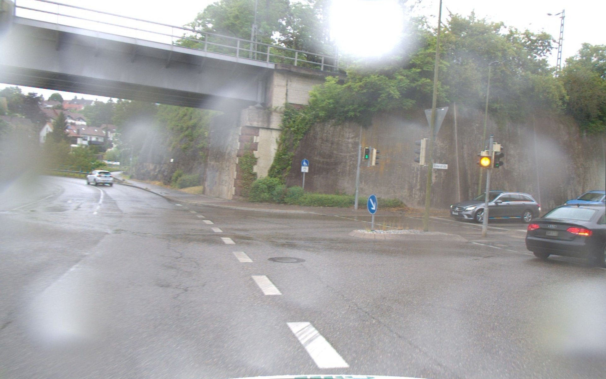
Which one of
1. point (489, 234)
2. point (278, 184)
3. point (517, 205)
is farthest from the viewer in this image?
point (278, 184)

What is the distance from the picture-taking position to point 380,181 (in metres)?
29.1

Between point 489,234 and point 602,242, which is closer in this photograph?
point 602,242

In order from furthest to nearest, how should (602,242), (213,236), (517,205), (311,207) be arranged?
(311,207)
(517,205)
(213,236)
(602,242)

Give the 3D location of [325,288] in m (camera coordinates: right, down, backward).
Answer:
(0.28, 1.53, -7.99)

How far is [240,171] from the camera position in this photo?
102ft

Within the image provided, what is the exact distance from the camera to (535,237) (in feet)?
38.7

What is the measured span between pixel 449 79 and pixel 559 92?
24.0 ft

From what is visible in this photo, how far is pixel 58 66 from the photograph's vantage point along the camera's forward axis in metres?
27.5

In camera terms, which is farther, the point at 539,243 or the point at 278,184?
the point at 278,184

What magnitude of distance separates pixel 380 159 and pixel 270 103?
7.86 metres

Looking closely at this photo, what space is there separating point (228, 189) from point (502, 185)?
16.7 metres

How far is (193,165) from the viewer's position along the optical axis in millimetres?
47219

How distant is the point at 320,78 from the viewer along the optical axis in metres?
32.6

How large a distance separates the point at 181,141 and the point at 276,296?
46.8 m

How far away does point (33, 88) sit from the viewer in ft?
109

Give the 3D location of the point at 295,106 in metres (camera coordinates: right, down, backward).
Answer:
(-0.81, -4.81, -32.31)

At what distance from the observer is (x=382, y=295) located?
7.51m

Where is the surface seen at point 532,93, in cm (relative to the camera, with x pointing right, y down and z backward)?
(1318, -517, -2993)

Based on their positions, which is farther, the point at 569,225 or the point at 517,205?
the point at 517,205

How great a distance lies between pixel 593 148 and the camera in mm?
33118

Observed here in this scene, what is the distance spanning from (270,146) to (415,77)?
9667mm

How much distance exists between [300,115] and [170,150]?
24841 mm
